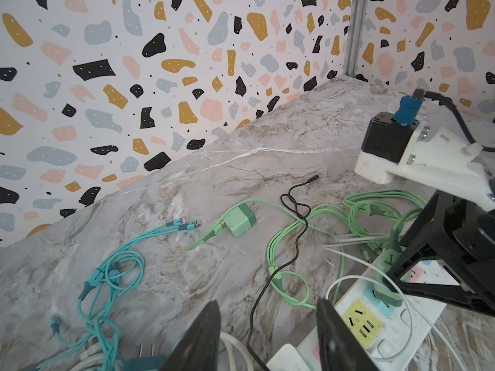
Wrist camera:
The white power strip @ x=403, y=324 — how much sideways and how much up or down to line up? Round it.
right: 14 centimetres and down: 13 centimetres
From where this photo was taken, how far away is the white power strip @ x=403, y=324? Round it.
22 centimetres
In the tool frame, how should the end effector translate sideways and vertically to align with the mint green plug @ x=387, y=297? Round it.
right: 12 centimetres and down: 10 centimetres
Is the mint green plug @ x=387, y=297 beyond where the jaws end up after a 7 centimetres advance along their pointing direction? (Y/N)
Y
